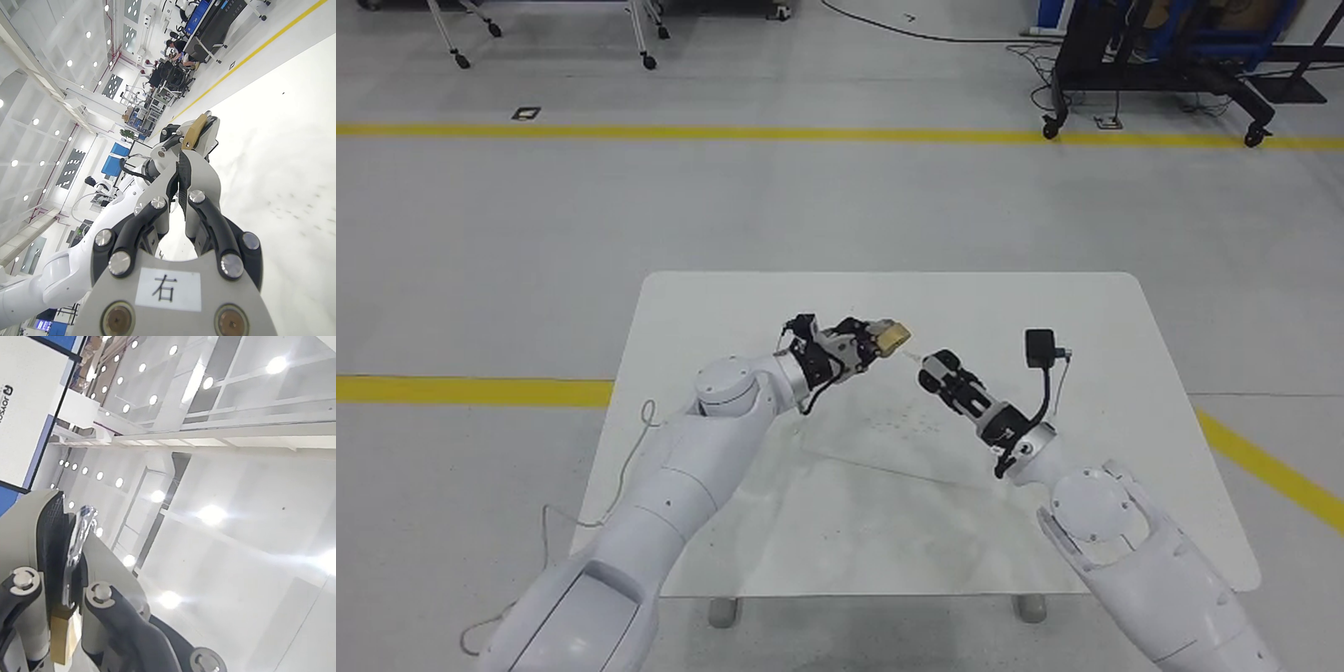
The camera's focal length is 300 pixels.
### How far into the scene is pixel (x=276, y=449), counting from the camera? Reply in plain English.
Along the camera's viewing axis, pixel (x=276, y=449) is 27.9 feet out.

### Is pixel (x=295, y=346) in front of pixel (x=133, y=348), as seen from the camera? (yes/no)
yes

### Which one's further back, pixel (x=185, y=343) or pixel (x=24, y=396)? Reply in plain English.
Of pixel (x=185, y=343) and pixel (x=24, y=396), the camera is farther from pixel (x=185, y=343).

### Depth to pixel (x=170, y=480), please. Reply in plain English.
Along the camera's viewing axis, pixel (x=170, y=480) is 34.5 feet out.

### Depth reading at pixel (x=132, y=470)? Reply in plain English.
From the viewpoint of this photo, pixel (x=132, y=470) is 37.1 feet away.

### Please estimate how far pixel (x=295, y=346) lies from pixel (x=185, y=343). Reply in plain English.
Going straight from pixel (x=295, y=346) to pixel (x=185, y=343) covers 12.1 feet.

